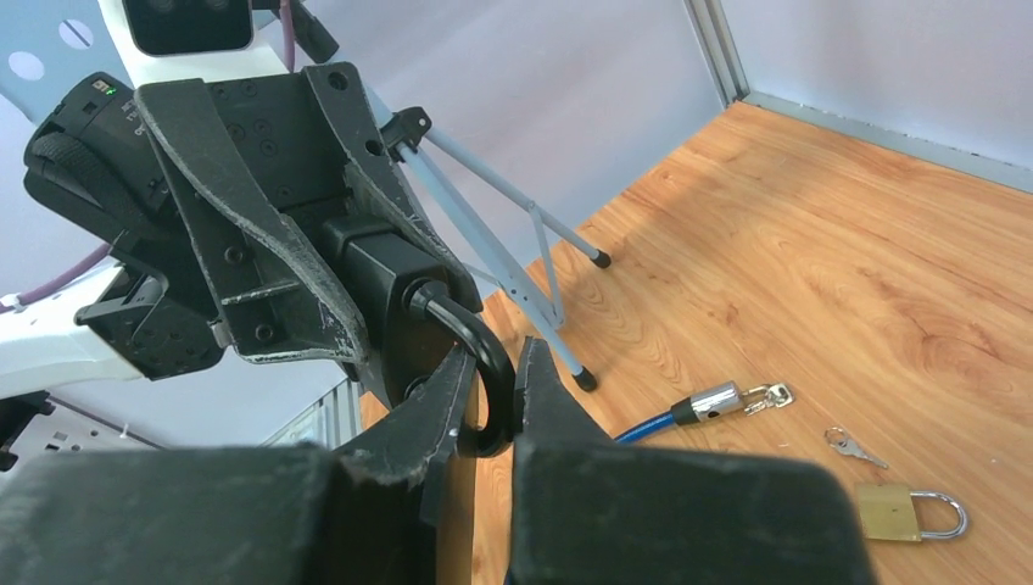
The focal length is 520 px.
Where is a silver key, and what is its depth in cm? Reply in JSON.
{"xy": [837, 438], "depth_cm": 40.4}
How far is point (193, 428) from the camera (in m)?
0.785
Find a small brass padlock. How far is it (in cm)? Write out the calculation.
Pixel: (883, 499)
Edges: (912, 490), (912, 540)
Apparent span = 540 - 490 = 50 px
True span ~ 3.3 cm
Distance from the camera = focal length * true span / apparent span = 520 * 3.3 / 50 = 34.3 cm
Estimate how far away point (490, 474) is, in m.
0.033
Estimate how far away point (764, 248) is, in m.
0.559
